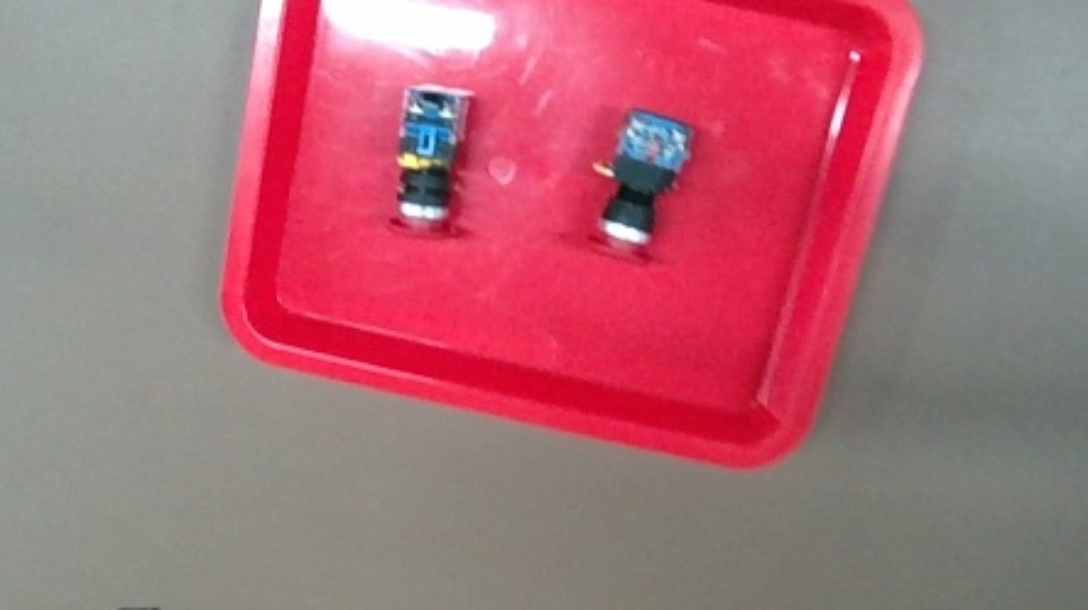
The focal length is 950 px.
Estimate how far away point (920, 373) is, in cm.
54.0
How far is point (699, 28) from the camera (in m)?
0.500
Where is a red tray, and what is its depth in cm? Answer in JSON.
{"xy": [689, 351], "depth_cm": 54.4}
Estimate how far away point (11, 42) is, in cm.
52.9
